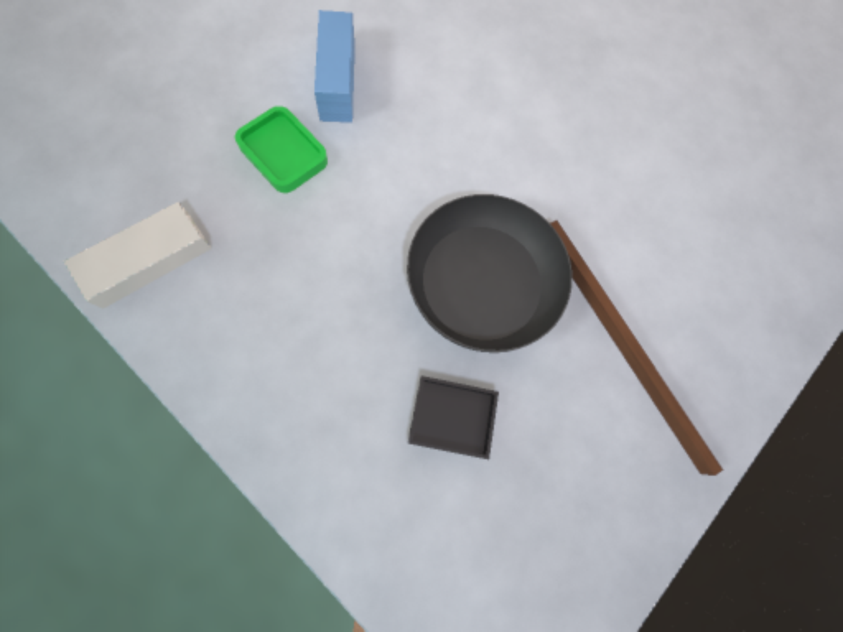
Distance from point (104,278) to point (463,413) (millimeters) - 321 mm
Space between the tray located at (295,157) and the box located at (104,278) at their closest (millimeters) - 76 mm
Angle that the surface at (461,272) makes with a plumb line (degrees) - 90 deg
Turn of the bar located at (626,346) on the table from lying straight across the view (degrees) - 61 deg
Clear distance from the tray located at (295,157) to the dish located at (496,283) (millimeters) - 122 mm
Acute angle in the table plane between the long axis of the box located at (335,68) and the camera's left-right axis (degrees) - 89 deg
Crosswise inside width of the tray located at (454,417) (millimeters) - 51 mm
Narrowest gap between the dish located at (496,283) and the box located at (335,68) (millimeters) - 141 mm
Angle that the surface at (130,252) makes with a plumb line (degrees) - 90 deg
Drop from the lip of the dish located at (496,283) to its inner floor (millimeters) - 32 mm
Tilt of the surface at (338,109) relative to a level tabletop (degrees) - 90 deg
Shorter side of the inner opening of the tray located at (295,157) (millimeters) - 50 mm
